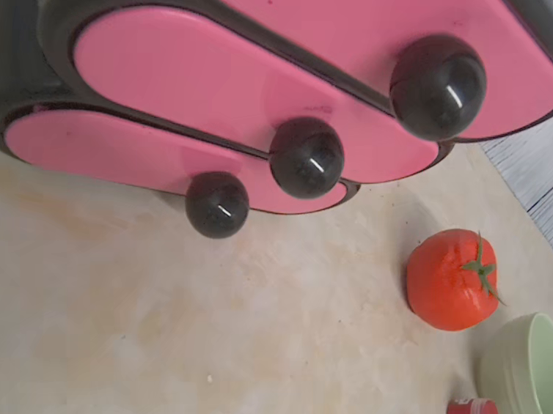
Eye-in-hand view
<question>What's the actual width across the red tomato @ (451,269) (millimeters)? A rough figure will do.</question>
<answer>72 millimetres.</answer>
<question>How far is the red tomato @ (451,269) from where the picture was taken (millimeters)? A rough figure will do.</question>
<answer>373 millimetres.</answer>
